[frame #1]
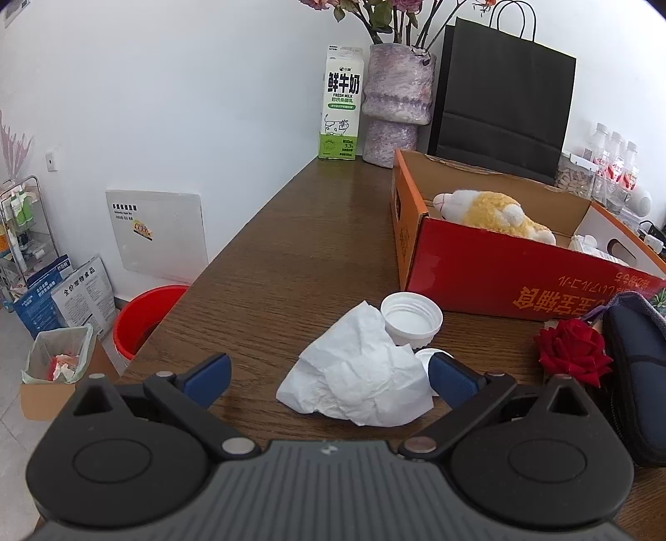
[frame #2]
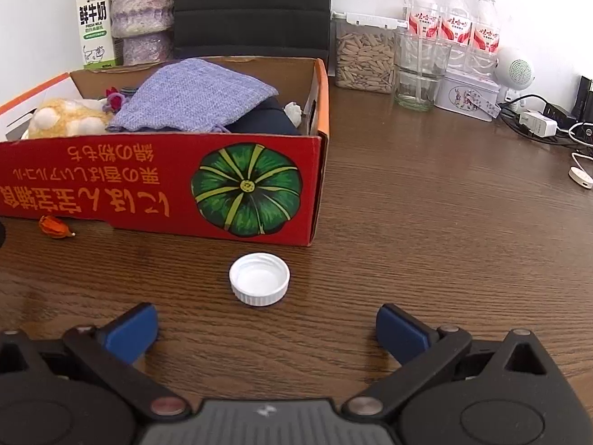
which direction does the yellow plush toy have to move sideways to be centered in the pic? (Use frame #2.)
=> right
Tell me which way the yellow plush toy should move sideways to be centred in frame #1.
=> left
